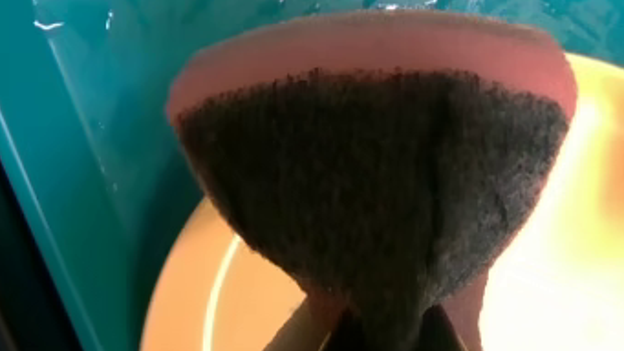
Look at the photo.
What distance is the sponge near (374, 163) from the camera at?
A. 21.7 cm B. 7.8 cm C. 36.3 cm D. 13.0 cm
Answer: B
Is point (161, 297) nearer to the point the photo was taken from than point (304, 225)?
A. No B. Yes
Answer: A
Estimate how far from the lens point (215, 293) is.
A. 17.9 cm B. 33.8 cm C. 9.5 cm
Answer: A
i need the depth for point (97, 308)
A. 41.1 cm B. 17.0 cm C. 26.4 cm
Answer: B
